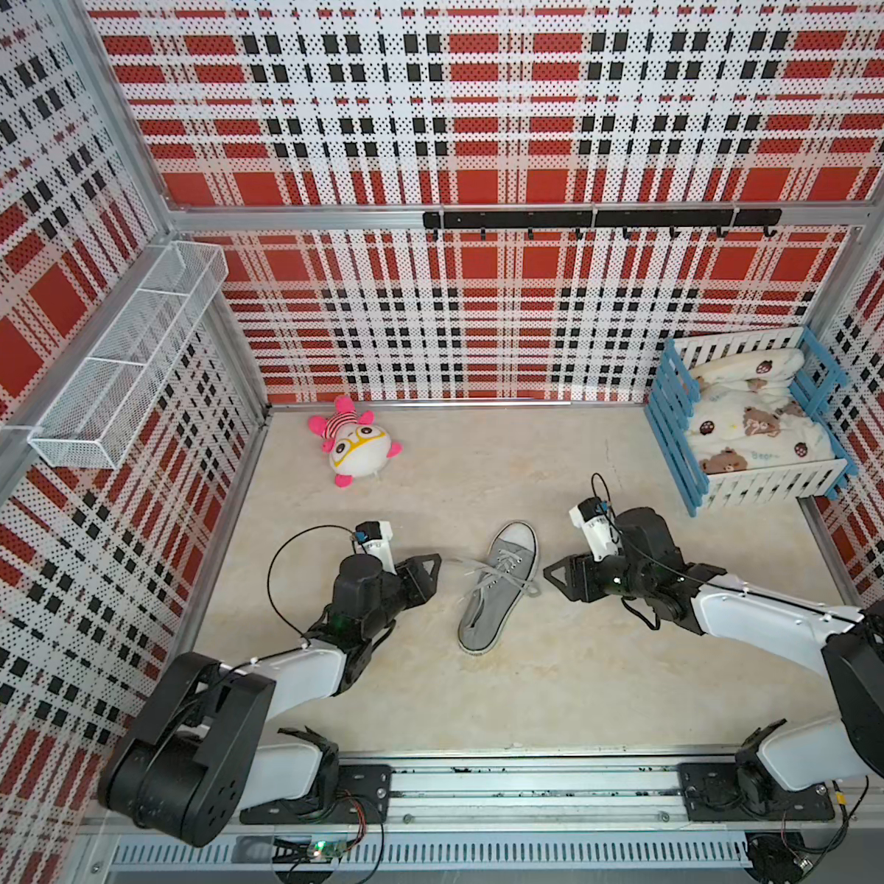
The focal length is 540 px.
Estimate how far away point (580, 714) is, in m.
0.82
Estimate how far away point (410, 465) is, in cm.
113.5
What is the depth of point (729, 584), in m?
0.62
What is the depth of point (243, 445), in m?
1.22
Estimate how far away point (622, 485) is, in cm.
109.6
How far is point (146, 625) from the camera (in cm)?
87.7
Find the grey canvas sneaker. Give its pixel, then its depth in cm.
(513, 555), 94.4 cm
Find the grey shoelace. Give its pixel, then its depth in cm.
(505, 563), 92.9 cm
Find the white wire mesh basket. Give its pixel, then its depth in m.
(83, 428), 0.689 m
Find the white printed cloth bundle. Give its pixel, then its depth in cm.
(745, 414), 106.4 cm
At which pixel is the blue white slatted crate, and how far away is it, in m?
(726, 491), 1.021 m
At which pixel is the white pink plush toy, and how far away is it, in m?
(355, 445), 1.060 m
